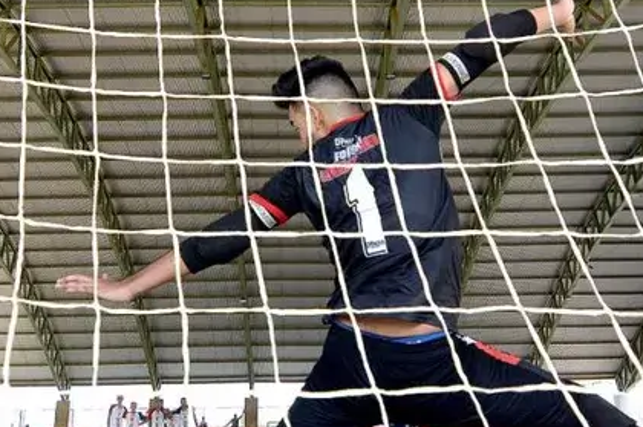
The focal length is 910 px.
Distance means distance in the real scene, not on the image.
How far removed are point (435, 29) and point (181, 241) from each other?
1375 cm

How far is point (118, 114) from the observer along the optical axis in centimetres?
1829

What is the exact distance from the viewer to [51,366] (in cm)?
2554

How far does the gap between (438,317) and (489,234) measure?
510mm

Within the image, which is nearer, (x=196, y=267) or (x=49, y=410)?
(x=196, y=267)

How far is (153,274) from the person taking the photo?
9.67 feet

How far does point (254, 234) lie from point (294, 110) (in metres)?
0.50

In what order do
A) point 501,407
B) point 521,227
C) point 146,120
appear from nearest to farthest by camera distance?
point 501,407
point 146,120
point 521,227

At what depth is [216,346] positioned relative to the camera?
85.2ft

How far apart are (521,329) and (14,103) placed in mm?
15908

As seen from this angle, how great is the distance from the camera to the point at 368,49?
667 inches

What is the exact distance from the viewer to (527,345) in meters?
28.0

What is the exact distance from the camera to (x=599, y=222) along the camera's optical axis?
75.9 ft

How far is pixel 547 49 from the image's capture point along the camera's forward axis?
17.5m

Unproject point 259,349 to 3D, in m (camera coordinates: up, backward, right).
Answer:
(-3.80, -25.97, -1.80)

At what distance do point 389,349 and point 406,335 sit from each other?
0.06m

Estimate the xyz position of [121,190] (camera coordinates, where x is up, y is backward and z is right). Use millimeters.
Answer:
(539, -21135, -4724)

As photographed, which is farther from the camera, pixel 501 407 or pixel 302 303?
pixel 302 303

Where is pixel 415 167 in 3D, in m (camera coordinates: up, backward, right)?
(0.15, -2.86, 0.28)

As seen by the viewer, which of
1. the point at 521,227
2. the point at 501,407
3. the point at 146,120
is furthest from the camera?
the point at 521,227

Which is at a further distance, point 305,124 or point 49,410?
point 49,410

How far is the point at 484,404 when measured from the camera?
105 inches

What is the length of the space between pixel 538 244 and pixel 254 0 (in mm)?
11598
